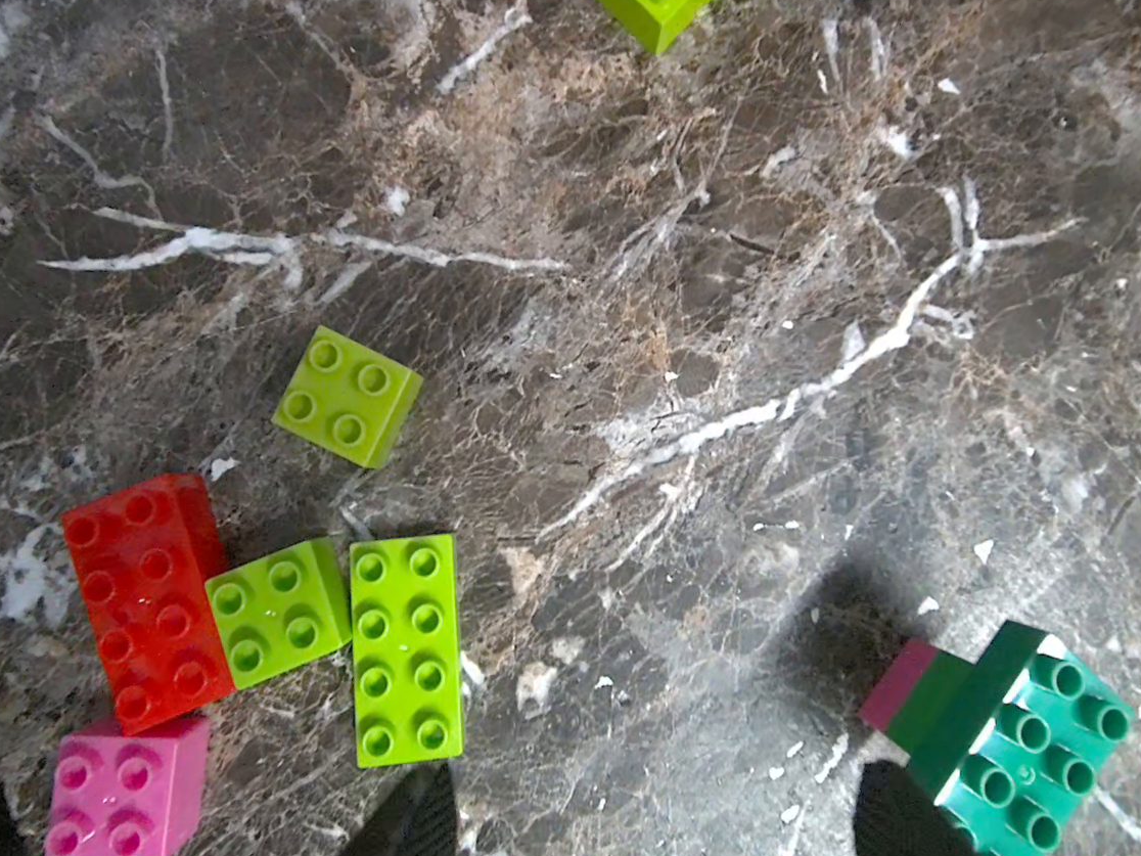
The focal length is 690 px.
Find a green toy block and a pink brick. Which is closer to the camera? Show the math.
Green toy block: at (405, 571), depth ≈ 21.7 cm
Pink brick: at (125, 780), depth ≈ 19.2 cm
Compare the depths: 19.2 < 21.7
Answer: pink brick
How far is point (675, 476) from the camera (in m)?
0.24
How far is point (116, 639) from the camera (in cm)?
19.6
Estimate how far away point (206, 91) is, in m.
0.24
